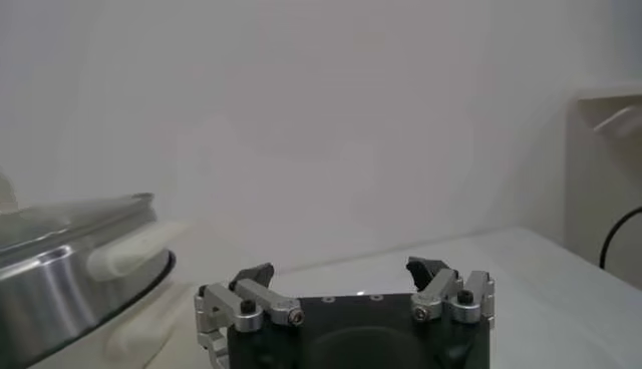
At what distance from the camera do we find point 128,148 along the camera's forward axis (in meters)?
0.584

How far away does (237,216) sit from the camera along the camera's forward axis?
609 mm

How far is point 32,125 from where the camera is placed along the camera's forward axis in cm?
58.6

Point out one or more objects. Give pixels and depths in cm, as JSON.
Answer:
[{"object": "white table", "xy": [562, 286], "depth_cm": 39.4}, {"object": "shiny steamer", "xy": [71, 263], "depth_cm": 23.7}, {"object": "white wall", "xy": [331, 110], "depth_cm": 55.5}]

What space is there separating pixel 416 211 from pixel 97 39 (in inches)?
24.42

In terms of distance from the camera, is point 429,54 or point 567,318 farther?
point 429,54

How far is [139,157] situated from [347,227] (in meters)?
0.393

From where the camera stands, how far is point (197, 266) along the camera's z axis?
0.641 m

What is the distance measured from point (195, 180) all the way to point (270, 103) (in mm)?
194

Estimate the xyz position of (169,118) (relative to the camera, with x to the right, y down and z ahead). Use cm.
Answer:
(-26.8, -12.5, 57.0)

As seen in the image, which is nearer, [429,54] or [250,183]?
[429,54]

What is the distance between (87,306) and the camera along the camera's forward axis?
0.244m

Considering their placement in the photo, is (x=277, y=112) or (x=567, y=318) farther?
(x=277, y=112)

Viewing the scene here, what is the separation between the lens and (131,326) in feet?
0.843

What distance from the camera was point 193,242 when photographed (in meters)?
0.627

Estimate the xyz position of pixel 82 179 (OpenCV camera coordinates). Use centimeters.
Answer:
(-44.2, -2.0, 60.0)

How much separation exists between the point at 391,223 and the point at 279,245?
212 mm

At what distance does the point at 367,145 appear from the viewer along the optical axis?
566 millimetres
